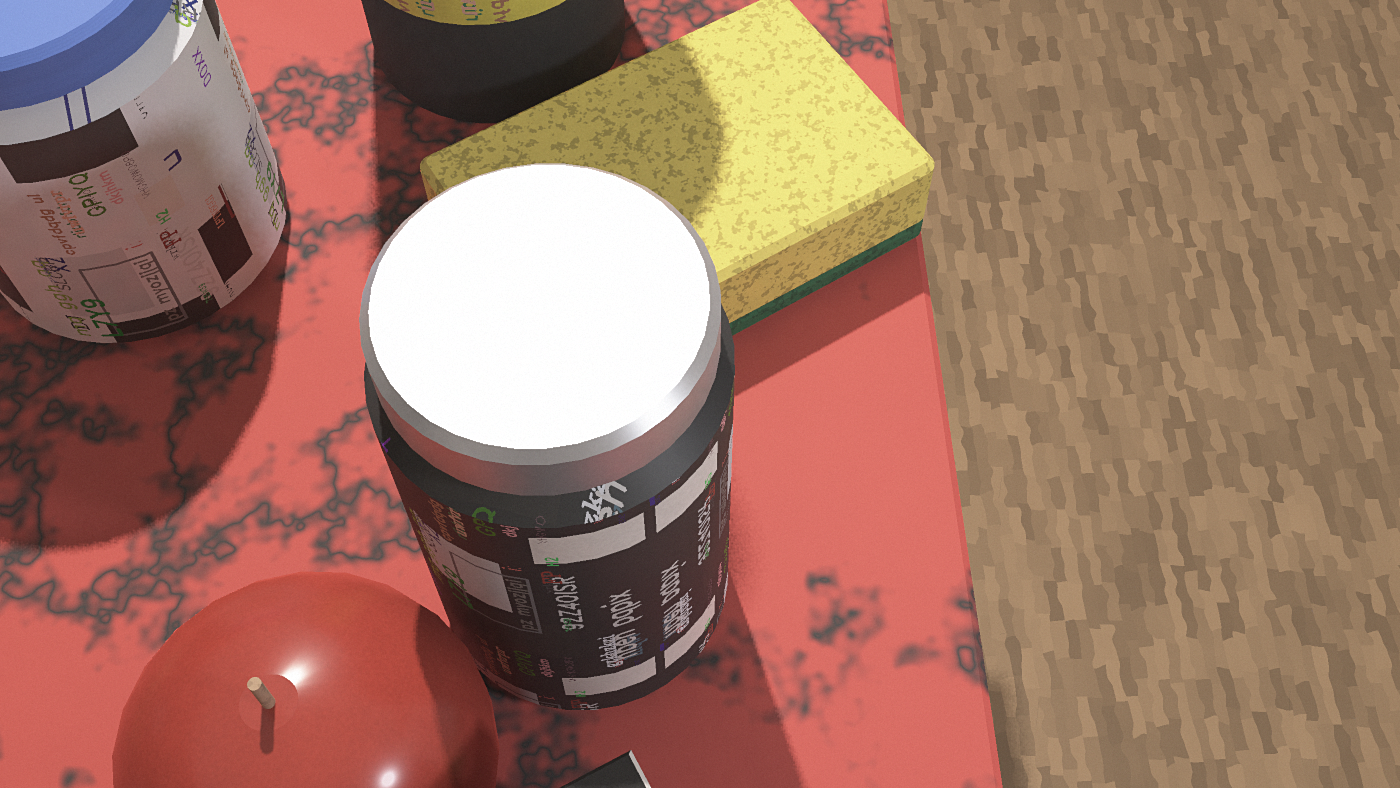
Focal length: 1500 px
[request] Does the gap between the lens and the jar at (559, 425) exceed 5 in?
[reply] yes
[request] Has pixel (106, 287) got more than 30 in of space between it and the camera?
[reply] no
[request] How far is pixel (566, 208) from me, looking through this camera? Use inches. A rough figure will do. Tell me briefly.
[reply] Pixel (566, 208) has a depth from the camera of 10 in.
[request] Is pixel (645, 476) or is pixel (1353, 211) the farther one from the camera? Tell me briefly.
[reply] As for pixel (645, 476) and pixel (1353, 211), the farther away is pixel (1353, 211).
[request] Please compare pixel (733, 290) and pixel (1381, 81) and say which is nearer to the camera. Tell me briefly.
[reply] Between pixel (733, 290) and pixel (1381, 81), the lens is nearest to pixel (733, 290).
